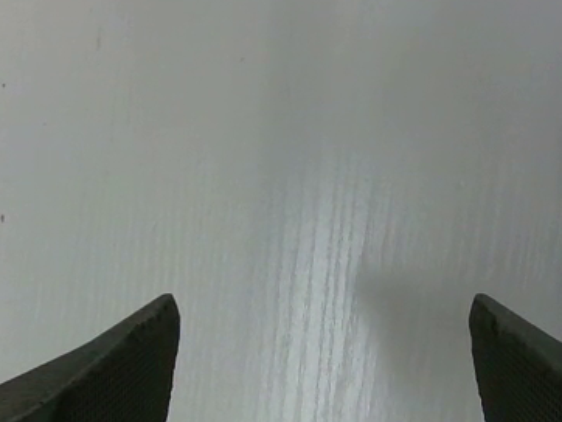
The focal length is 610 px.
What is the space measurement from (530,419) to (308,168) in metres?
0.125

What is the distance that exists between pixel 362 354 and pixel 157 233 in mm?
91

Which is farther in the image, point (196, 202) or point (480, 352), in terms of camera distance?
point (196, 202)

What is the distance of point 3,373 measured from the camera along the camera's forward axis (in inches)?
10.50

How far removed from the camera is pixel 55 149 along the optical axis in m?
0.260

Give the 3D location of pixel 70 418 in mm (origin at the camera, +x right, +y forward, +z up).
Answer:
(-30, 89, -30)

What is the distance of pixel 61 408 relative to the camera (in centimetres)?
8.7

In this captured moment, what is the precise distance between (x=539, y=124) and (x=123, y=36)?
162 millimetres

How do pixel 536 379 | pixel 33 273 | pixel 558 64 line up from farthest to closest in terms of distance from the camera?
pixel 33 273
pixel 558 64
pixel 536 379

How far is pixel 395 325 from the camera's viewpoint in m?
0.194

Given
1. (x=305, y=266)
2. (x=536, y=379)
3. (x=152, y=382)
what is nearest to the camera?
(x=536, y=379)

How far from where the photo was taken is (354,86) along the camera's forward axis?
8.05 inches

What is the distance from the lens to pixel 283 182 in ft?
0.703

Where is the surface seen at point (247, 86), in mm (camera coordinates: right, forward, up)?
(-12, 222, 45)

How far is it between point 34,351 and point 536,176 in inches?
8.23

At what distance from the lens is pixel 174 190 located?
0.766ft

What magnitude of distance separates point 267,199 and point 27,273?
0.116 metres

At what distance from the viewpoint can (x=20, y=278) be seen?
265mm

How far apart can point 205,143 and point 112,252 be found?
5.9 centimetres

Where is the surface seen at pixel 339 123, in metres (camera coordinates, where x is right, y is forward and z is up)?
(0.020, 0.206, 0.030)

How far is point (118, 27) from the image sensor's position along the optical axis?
24.9 cm

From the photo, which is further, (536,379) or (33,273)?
(33,273)

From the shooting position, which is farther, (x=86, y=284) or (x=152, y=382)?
(x=86, y=284)
